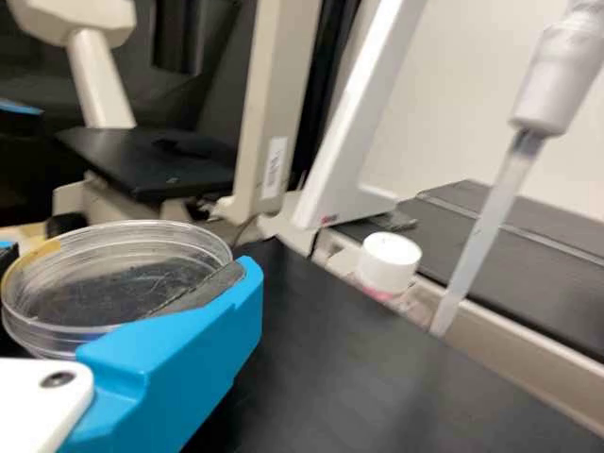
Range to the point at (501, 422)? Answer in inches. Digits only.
7.4
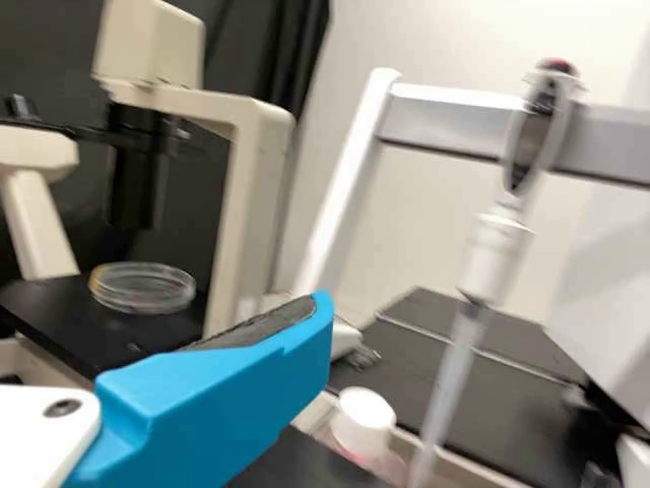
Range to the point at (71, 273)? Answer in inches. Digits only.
20.9
